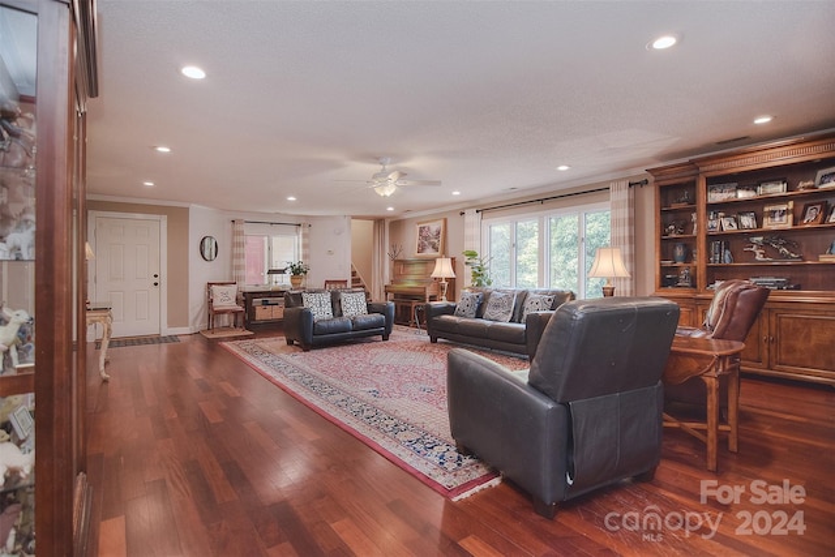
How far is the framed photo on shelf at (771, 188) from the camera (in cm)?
412.5
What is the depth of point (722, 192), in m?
4.410
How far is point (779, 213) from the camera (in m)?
4.137
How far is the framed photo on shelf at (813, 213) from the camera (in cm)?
394.0
